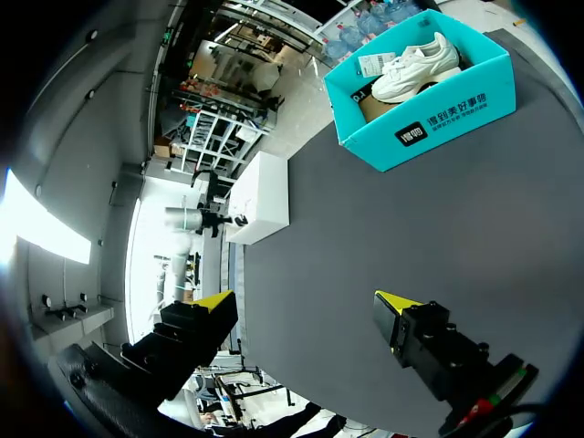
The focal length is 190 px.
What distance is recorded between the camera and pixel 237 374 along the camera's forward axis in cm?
182.3

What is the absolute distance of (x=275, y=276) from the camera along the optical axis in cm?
75.0

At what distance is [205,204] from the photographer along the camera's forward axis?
3309 mm

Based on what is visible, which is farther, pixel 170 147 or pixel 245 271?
pixel 170 147

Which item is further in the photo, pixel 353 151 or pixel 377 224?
pixel 377 224

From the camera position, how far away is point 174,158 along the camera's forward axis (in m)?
3.94

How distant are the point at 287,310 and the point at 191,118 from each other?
11.569ft

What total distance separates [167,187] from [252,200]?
4.51m

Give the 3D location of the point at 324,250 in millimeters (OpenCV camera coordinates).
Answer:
(54, 75, 555)

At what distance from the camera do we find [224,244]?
148.3cm

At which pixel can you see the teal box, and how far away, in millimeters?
(439,113), 233 millimeters

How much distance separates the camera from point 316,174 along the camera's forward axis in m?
0.64

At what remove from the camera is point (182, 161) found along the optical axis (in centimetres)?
404.1

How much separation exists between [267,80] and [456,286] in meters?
5.17

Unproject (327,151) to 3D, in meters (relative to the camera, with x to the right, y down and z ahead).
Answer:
(0.073, -0.251, 0.618)

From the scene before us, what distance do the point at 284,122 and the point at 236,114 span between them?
2.910ft

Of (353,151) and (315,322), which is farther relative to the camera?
(315,322)

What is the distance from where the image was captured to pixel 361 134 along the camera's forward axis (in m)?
0.31

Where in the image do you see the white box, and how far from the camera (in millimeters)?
(259, 196), 673 millimeters
